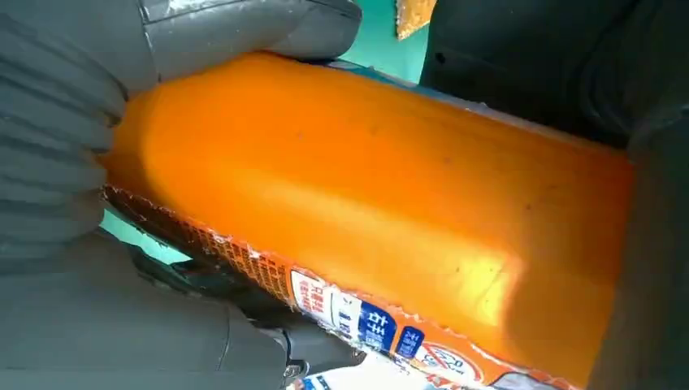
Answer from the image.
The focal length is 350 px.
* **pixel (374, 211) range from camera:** 7.8 centimeters.
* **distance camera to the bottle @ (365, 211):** 7.8 centimeters.
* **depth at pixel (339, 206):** 7.9 centimeters.
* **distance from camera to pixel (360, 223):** 7.8 centimeters.
